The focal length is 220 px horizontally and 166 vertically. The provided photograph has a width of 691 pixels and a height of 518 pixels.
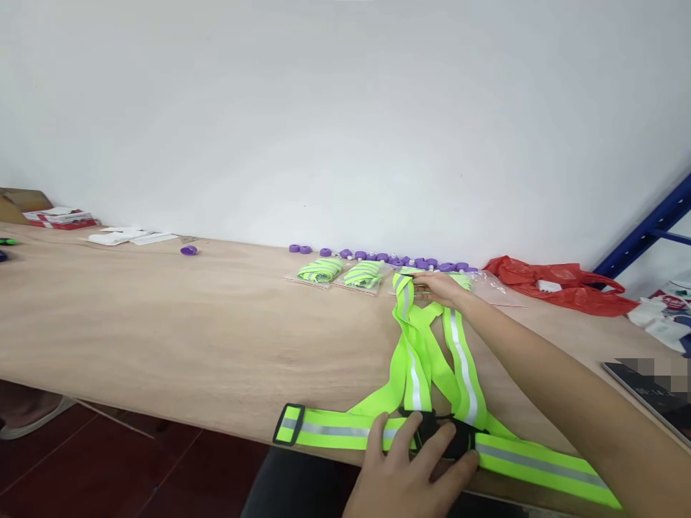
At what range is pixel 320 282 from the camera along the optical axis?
592mm

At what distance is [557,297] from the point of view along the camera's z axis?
587mm

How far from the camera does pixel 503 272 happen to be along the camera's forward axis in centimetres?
64.0

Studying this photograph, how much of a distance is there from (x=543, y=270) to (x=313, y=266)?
690mm

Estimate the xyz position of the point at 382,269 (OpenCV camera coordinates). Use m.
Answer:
(0.108, 0.042, 0.643)

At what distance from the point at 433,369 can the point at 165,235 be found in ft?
3.45

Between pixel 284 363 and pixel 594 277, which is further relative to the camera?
pixel 594 277

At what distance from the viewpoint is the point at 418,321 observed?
0.44 meters

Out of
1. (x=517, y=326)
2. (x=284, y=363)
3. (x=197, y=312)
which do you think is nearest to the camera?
(x=517, y=326)

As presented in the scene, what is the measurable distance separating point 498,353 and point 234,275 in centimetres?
60.4

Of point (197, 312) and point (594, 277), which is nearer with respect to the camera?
point (197, 312)

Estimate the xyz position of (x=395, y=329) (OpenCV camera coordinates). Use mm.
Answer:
(100, 189, 448)

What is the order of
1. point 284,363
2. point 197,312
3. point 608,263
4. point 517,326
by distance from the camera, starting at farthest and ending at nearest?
point 608,263, point 197,312, point 284,363, point 517,326

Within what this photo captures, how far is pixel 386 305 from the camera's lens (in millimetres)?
519

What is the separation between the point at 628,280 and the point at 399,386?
2.735ft

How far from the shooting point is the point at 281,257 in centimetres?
73.4

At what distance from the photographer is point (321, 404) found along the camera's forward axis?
310 mm

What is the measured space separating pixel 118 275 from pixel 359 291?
0.62 metres

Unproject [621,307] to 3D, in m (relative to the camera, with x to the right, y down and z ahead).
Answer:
(0.722, 0.168, 0.557)

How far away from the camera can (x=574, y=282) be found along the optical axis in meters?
0.65

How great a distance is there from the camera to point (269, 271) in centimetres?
63.9

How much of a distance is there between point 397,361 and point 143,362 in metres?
0.40

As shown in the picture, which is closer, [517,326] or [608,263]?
[517,326]
